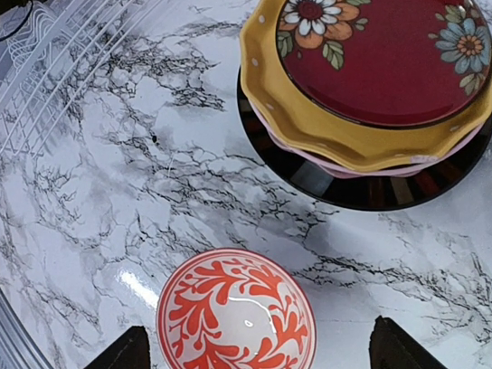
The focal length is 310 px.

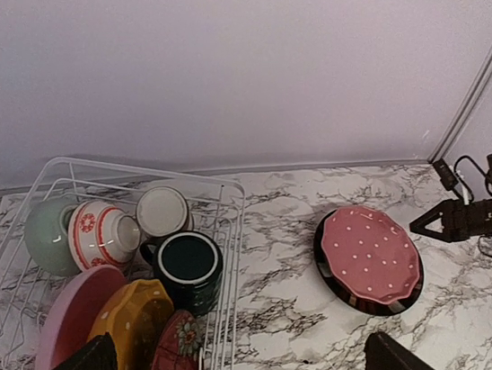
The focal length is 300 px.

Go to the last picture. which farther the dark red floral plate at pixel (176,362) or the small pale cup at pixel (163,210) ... the small pale cup
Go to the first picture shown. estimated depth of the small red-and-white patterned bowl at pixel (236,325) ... 232 mm
